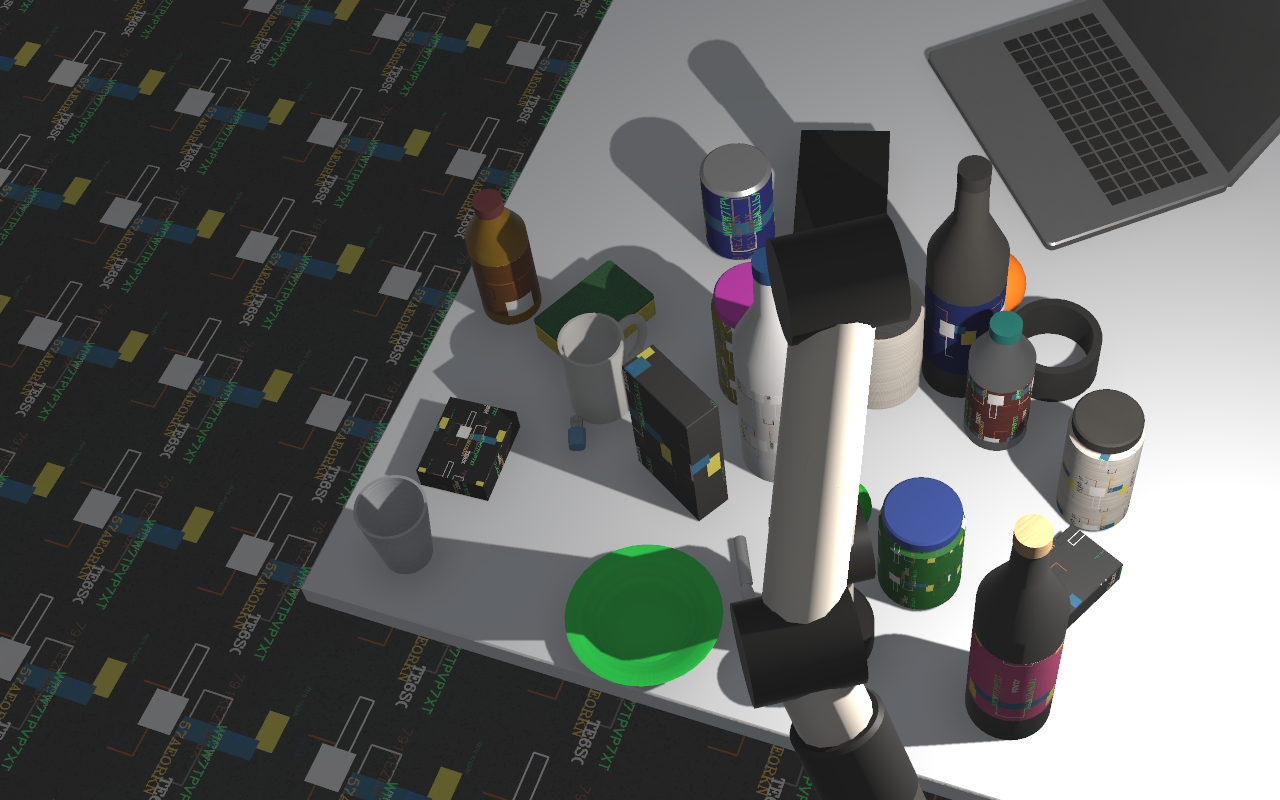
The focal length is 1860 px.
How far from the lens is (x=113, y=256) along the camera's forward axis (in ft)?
10.345

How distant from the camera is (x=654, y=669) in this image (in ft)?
5.595

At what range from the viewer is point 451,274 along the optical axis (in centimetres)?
306.0

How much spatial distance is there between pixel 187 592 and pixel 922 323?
1.407m

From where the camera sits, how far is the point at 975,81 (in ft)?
6.812

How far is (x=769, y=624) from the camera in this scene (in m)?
1.194

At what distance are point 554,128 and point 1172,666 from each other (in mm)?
911

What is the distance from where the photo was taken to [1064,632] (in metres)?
1.515

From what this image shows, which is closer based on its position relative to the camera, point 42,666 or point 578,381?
point 578,381

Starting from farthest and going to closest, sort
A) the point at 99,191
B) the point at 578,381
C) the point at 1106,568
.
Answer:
1. the point at 99,191
2. the point at 578,381
3. the point at 1106,568

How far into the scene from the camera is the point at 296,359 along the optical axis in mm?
2991

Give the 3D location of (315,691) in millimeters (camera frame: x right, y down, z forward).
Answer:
(-463, 416, 2649)

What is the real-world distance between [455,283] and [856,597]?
148.6 centimetres

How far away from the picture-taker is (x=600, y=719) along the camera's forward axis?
258.2cm

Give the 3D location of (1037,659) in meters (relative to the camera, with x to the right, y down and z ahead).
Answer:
(0.324, 0.212, 1.516)

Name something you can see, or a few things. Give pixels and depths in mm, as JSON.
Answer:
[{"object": "bottle", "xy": [999, 384], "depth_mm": 1723}]

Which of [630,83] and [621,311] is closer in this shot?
[621,311]

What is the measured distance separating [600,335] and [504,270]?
12.2 cm
